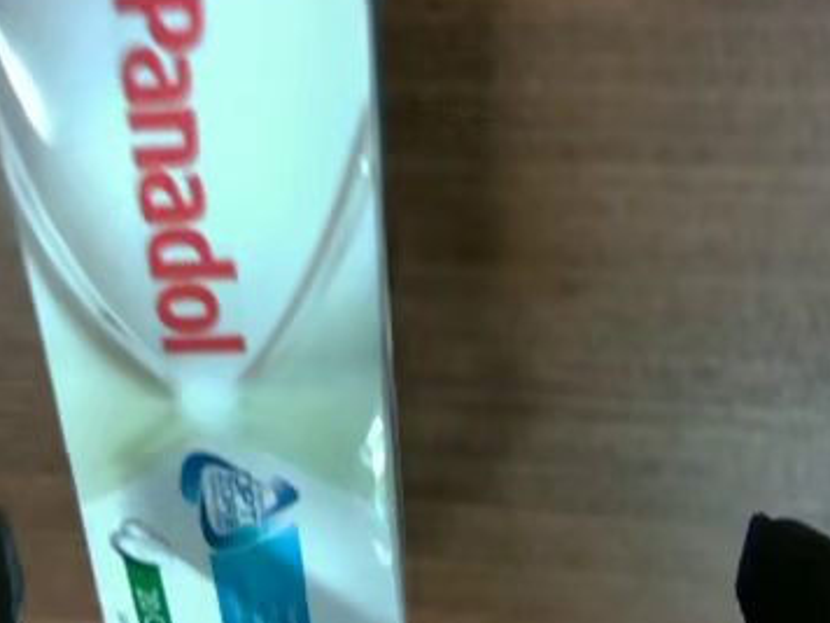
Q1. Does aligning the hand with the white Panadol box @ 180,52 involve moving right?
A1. No

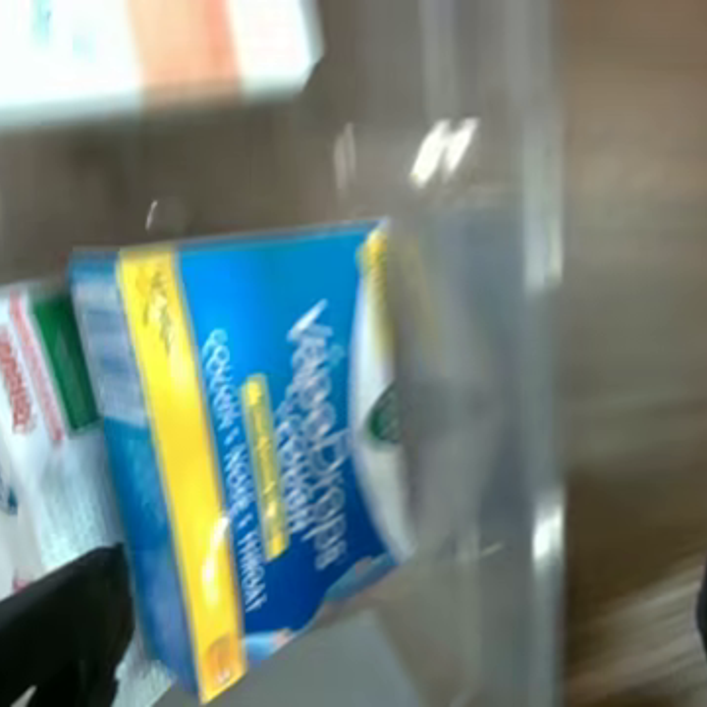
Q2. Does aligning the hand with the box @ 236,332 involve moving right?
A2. No

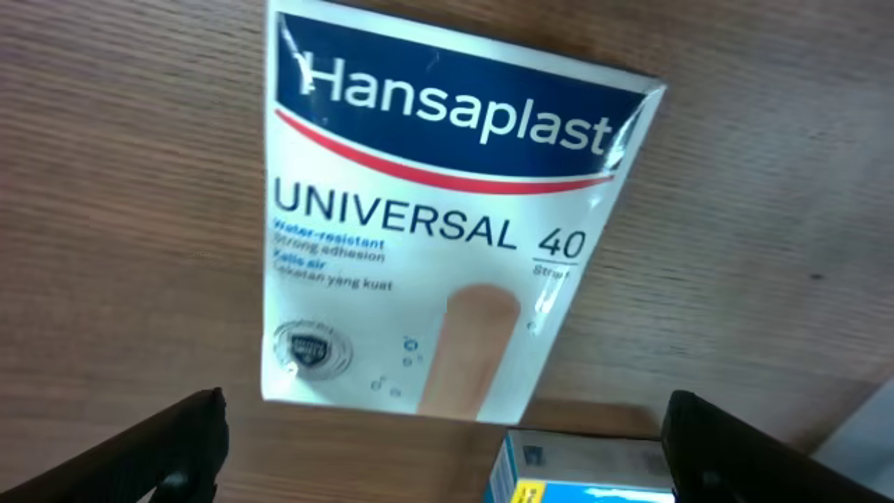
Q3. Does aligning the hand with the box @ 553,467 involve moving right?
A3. Yes

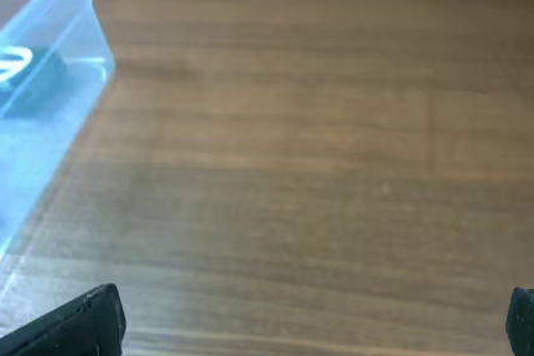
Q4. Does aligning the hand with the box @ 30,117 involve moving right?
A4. No

